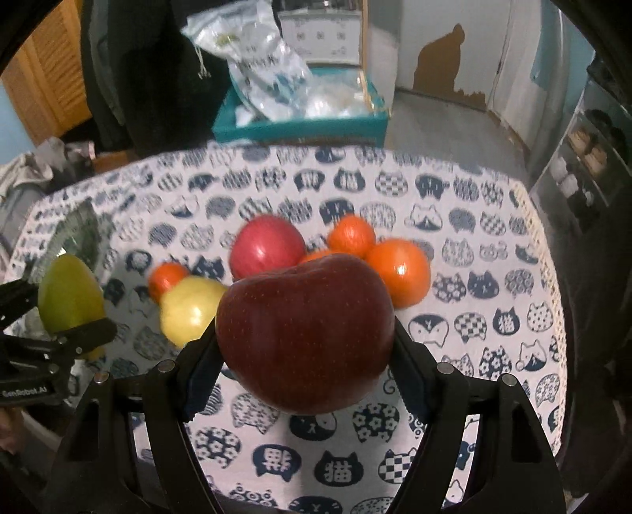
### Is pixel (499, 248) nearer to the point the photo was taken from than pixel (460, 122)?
yes

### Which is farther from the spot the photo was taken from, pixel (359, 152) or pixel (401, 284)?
pixel (359, 152)

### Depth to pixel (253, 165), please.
approx. 30.8 cm

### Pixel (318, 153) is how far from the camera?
approx. 30.1 cm

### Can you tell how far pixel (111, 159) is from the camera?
approx. 69.8 cm

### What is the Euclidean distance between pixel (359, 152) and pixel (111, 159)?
approx. 98.0 cm

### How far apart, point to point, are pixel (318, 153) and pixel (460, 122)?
approx. 127.8 cm

